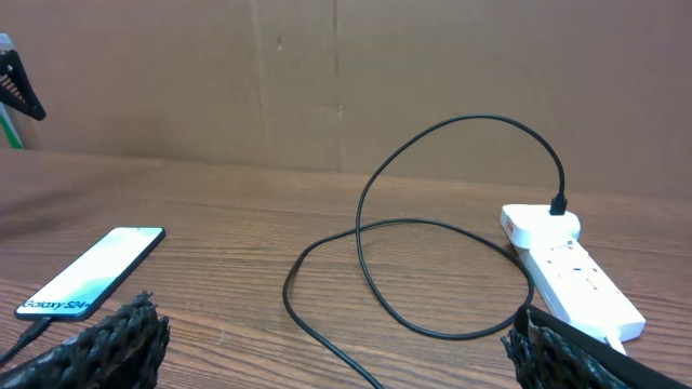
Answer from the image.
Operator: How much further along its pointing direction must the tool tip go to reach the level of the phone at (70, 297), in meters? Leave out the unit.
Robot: 0.207
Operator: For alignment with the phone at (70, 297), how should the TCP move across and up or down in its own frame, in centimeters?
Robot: left: 28.2, down: 17.6
